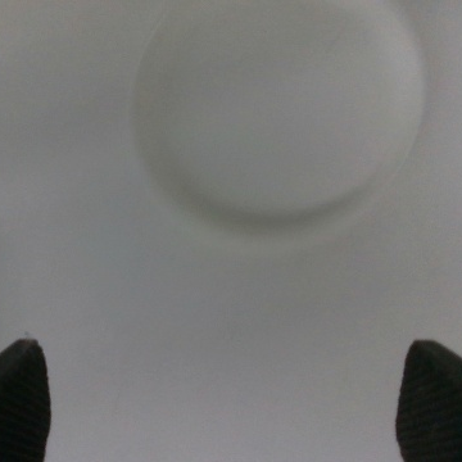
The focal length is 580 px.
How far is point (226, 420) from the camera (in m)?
0.362
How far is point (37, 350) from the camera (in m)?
0.113
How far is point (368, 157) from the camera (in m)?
0.371
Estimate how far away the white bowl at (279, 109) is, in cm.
37.6
